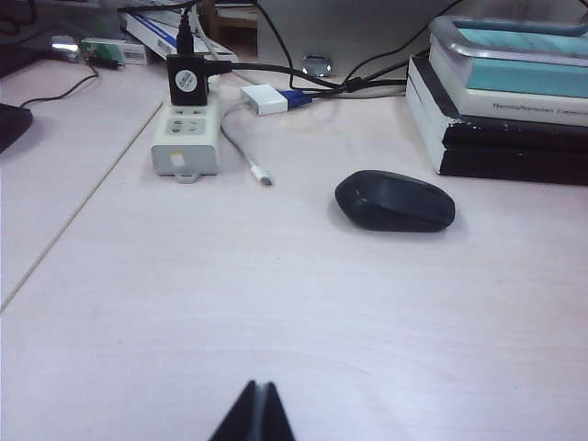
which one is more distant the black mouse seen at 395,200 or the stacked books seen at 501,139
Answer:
The stacked books.
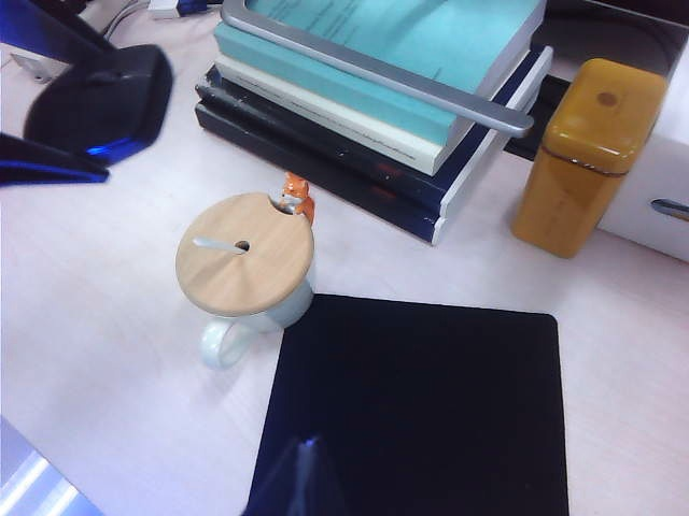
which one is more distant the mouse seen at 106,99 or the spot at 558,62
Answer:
The spot at 558,62.
